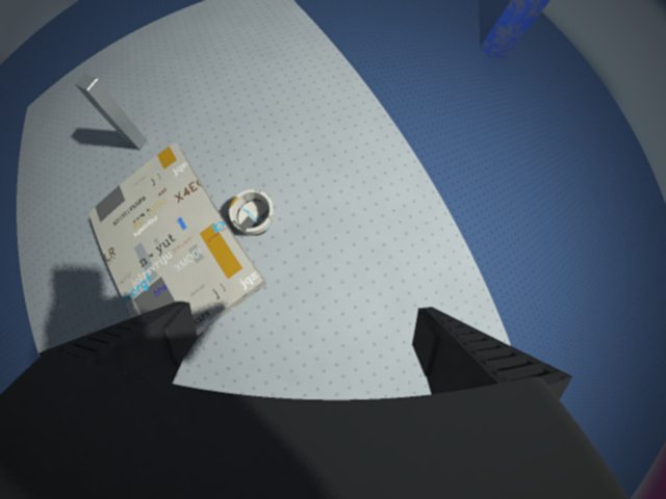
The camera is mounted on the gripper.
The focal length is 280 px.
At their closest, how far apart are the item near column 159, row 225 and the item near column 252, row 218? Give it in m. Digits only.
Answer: 0.007
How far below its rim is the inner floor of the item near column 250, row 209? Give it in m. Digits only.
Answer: 0.022
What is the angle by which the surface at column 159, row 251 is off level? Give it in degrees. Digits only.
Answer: 0
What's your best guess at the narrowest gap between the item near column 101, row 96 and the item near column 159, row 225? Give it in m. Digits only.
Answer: 0.055
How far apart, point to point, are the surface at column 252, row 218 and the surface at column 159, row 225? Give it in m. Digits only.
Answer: 0.096
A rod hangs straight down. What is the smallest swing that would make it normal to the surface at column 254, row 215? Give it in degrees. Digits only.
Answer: 0
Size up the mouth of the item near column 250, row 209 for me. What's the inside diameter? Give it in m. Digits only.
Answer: 0.037
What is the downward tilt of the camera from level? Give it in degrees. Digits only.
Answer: 78
